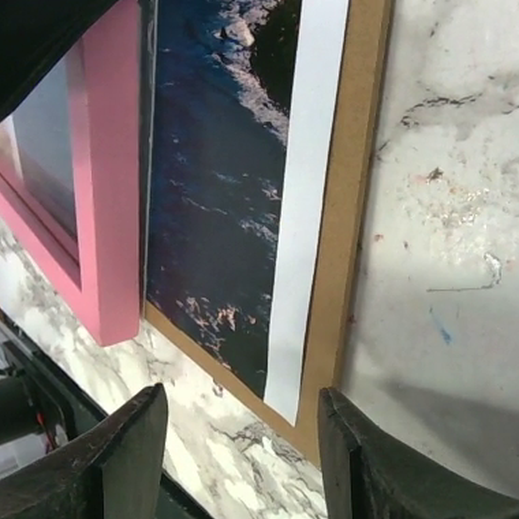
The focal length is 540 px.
forward distance from the fingertips along the tool axis to the brown backing board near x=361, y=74 (millimetres): 46
the brown backing board L/R of the jaws: right
